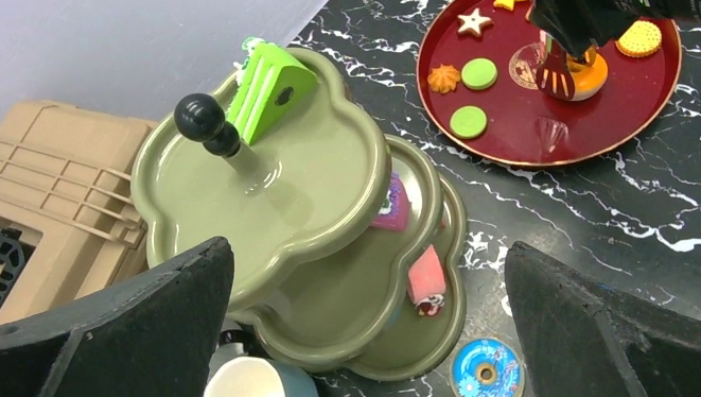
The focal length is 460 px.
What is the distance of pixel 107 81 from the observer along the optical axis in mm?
603

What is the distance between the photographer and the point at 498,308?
47.2 centimetres

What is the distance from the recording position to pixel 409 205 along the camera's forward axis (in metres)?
0.406

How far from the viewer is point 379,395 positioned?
481 mm

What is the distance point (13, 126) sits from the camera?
1.658 feet

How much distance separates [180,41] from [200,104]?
1.397ft

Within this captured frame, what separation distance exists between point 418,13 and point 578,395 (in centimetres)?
65.2

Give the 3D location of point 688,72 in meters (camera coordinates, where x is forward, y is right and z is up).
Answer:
(0.496, 0.386, 0.144)

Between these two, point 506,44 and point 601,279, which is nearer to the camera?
point 601,279

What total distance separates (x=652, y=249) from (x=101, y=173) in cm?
53.7

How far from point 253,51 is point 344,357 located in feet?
0.786

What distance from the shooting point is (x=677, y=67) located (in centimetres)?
48.0

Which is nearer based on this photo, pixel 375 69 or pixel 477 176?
pixel 477 176

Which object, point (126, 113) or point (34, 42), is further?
point (126, 113)

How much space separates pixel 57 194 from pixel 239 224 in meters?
0.228

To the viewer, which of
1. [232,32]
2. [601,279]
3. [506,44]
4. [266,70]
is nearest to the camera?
[266,70]

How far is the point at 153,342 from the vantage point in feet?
0.323

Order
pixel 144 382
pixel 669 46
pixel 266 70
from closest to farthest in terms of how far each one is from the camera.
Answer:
pixel 144 382 → pixel 266 70 → pixel 669 46

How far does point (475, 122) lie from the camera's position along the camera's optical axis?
1.806 ft

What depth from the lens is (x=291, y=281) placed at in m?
0.403

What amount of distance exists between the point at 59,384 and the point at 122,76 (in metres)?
0.628

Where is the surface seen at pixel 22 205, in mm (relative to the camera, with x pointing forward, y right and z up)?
(445, -309, -6)

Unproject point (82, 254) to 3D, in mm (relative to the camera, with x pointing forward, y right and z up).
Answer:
(414, -236, -49)
